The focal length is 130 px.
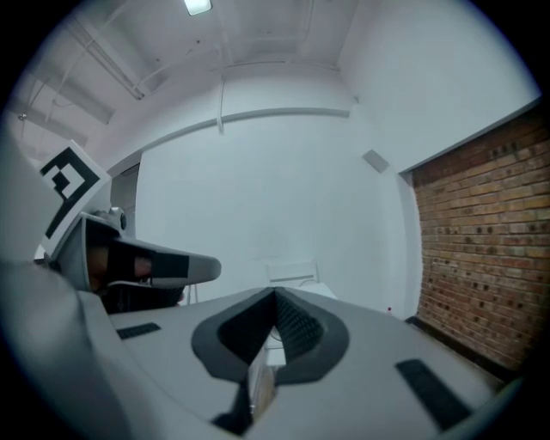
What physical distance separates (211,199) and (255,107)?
0.870 metres

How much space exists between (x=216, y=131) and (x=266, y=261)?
46.26 inches

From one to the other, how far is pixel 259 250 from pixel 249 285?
0.888ft

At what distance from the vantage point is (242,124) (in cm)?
96.1

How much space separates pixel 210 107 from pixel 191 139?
356 mm

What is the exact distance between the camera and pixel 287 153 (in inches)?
36.92

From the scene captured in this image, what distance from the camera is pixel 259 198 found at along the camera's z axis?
912 millimetres

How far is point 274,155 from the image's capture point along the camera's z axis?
0.936 meters

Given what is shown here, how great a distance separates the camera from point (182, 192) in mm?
922

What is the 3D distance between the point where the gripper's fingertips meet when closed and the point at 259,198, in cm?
83.7

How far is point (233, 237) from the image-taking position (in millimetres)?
893

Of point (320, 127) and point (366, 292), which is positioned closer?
point (366, 292)

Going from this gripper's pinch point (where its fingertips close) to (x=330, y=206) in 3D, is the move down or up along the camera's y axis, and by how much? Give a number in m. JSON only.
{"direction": "up", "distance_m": 0.148}

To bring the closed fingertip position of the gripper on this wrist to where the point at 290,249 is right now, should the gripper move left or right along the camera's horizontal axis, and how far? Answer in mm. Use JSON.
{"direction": "right", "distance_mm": 100}

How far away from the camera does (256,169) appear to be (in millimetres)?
928

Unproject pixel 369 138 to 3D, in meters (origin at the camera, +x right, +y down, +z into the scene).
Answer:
(0.758, -0.658, 0.818)

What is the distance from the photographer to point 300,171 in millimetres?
926

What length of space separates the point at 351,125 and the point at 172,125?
68.54 inches

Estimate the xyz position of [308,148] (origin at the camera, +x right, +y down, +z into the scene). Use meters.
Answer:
(0.258, -0.569, 0.942)

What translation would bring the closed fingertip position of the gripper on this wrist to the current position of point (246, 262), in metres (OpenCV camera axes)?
(-0.207, 0.250, 0.770)

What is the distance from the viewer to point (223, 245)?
88.9cm

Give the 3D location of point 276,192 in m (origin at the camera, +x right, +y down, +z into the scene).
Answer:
(-0.002, -0.191, 0.914)

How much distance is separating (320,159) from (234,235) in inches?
34.15
